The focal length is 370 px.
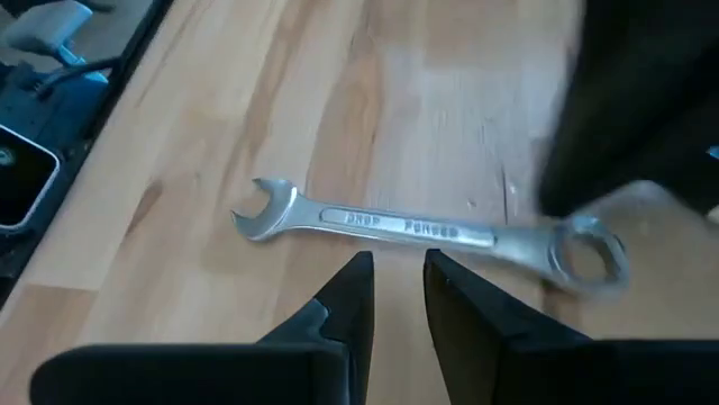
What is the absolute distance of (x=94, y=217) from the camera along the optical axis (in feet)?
0.59

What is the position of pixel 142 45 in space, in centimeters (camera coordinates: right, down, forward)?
(-15.3, -10.8, 24.5)

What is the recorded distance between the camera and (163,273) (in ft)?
0.50

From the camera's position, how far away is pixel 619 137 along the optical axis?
0.305 ft

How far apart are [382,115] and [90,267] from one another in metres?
0.15

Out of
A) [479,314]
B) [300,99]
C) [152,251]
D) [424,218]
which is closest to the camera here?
[479,314]

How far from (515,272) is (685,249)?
50 millimetres

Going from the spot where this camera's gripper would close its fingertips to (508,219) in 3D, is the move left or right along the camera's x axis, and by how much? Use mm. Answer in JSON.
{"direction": "right", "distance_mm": 39}

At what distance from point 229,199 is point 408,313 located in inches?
3.72

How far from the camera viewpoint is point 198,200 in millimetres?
168

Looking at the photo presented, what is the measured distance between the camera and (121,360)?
35 millimetres

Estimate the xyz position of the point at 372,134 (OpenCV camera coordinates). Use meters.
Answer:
(0.003, -0.030, 0.160)

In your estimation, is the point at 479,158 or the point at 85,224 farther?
the point at 85,224

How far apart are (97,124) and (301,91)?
0.13 metres

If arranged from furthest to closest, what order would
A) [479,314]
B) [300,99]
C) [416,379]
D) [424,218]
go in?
[300,99], [424,218], [416,379], [479,314]

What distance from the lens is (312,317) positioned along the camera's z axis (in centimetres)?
6.6

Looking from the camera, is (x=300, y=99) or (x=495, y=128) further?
(x=300, y=99)

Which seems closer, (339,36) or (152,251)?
(152,251)

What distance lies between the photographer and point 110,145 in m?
0.20

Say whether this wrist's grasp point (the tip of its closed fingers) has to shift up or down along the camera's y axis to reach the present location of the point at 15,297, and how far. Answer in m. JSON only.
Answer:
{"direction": "down", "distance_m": 0.025}

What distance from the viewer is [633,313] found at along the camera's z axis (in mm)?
105

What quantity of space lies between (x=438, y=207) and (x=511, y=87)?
63mm

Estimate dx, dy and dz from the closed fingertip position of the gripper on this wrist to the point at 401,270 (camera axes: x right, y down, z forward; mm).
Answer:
(2, 5, 19)

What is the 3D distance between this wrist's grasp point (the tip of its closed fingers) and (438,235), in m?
0.03

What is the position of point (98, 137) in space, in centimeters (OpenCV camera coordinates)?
(-15.6, -3.9, 21.0)

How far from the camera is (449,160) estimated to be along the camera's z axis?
0.471ft

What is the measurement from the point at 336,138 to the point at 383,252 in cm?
5.9
